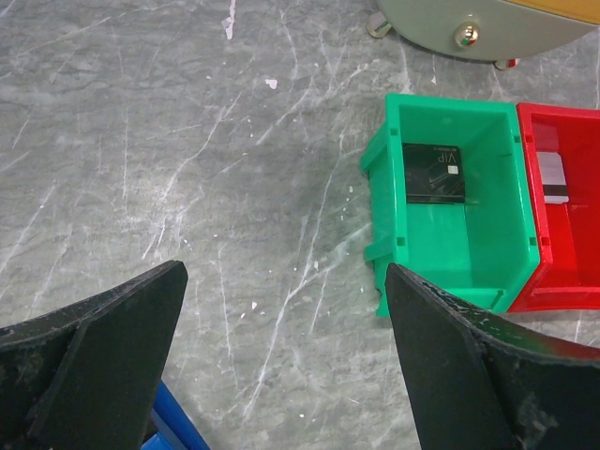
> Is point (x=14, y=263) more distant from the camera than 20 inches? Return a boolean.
False
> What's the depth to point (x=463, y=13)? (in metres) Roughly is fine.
0.34 metres
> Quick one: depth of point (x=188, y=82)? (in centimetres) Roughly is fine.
36 centimetres
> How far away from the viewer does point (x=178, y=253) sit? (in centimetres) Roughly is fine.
33 centimetres
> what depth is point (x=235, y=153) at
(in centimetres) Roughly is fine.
35 centimetres
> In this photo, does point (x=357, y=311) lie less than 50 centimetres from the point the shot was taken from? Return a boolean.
True
